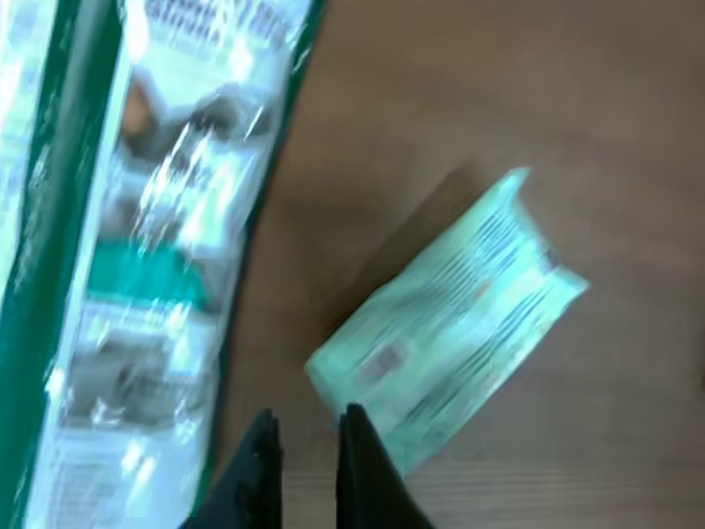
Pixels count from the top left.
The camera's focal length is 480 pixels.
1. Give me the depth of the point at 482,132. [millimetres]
Close to 231 millimetres.
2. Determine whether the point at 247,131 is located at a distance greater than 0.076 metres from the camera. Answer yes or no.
Yes.
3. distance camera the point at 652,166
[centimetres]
Roughly 28.6 centimetres from the viewpoint.
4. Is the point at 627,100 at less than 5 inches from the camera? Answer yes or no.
No.
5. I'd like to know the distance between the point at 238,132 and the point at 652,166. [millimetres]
About 242 millimetres.
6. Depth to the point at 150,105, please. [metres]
0.155 metres.
